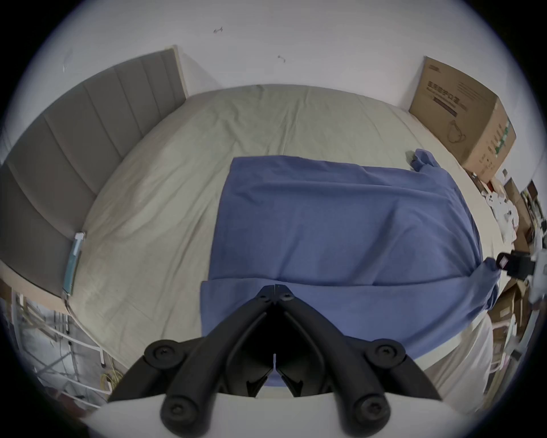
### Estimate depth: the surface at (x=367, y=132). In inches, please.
It's roughly 15.8 inches from the lens.

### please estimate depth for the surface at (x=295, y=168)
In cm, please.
I'd say 28.4 centimeters.

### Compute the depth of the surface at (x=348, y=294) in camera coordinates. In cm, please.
16.7 centimeters, roughly.

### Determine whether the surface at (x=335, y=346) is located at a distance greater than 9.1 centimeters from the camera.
nope

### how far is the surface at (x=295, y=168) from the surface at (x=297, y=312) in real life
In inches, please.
It's about 10.1 inches.

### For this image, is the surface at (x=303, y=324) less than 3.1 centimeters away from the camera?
nope

